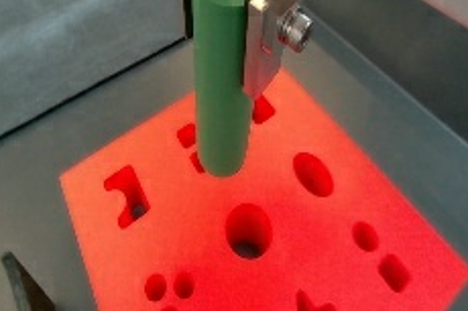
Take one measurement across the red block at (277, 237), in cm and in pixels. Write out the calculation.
True size ≈ 24.0 cm
Edge pixels: (95, 291), (405, 201)
Apparent size = √((405 − 95)² + (291 − 201)²) = 323 px
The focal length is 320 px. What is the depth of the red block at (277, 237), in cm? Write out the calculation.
Depth = focal length × true size ÷ apparent size = 320 × 24.0 ÷ 323 = 23.8 cm
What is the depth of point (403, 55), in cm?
37.1
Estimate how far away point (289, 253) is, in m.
0.23
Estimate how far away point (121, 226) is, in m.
0.25
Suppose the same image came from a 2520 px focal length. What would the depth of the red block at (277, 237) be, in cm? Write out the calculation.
Depth = focal length × true size ÷ apparent size = 2520 × 24.0 ÷ 323 = 187.2 cm
